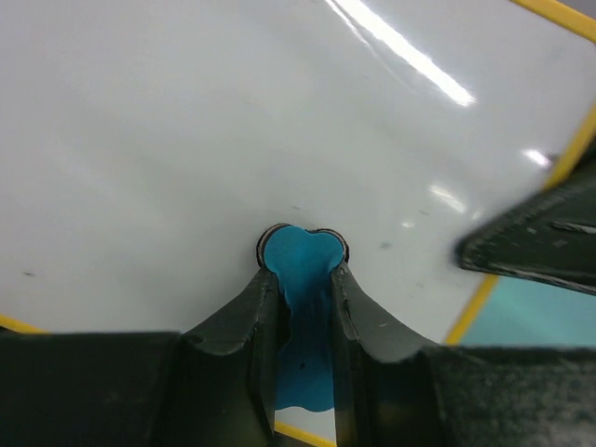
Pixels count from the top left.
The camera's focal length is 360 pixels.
Point (78, 237) appears at a camera distance of 16.5 cm.
The distance between the lens and point (528, 220) is 14.0 cm.
Point (126, 119) is at a depth of 14.9 cm.
Going straight from point (528, 220) to point (22, 272) covers 22.3 cm.
The distance between the lens and point (332, 210) is 15.2 cm.
Looking through the camera, point (22, 272) is about 17.0 cm away.
The distance from the camera to point (19, 214) is 16.3 cm.
Point (440, 286) lies at roughly 16.0 cm from the camera.
